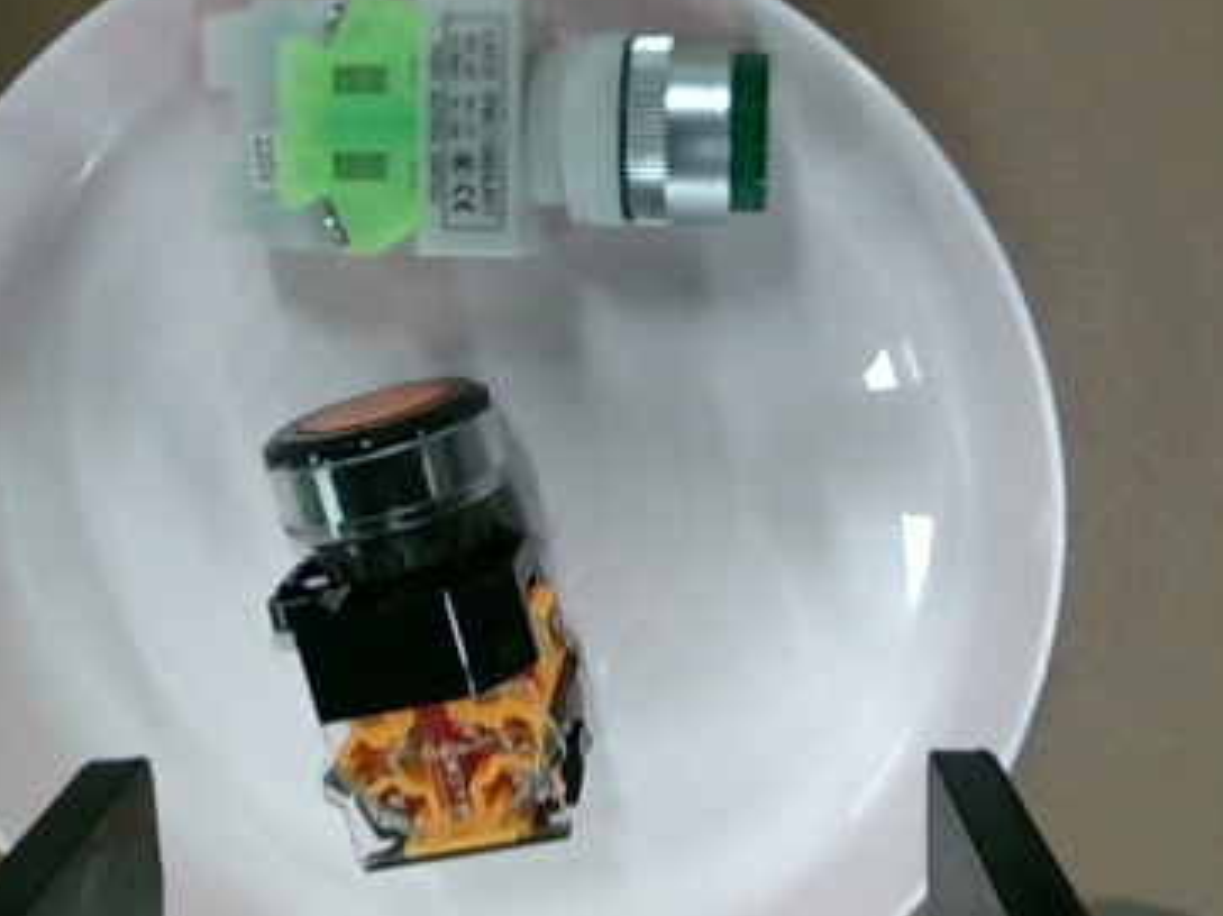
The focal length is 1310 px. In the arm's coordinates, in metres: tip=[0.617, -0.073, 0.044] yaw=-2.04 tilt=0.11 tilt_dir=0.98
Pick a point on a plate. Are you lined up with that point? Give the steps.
Plate: at (779, 415)
Where the gripper would land: (590, 641)
Offset right in the picture ~ 0.031 m
Offset up in the picture ~ 0.037 m
Picture right, in the arm's axes = (cos(yaw), sin(yaw)) = (cos(-2.04), sin(-2.04)) = (-0.452, -0.892)
Picture up, in the arm's axes = (-sin(yaw), cos(yaw)) = (0.892, -0.452)
Move = offset right * picture right + offset up * picture up = 0.031 * (-0.452, -0.892) + 0.037 * (0.892, -0.452) = (0.019, -0.044) m
Goal = tip + move = (0.617, -0.073) + (0.019, -0.044) = (0.636, -0.117) m
Length of the move = sqrt(0.019**2 + (-0.044)**2) = 0.048 m
Lined up (within 0.02 m)? 0.048 >= 0.02, so no
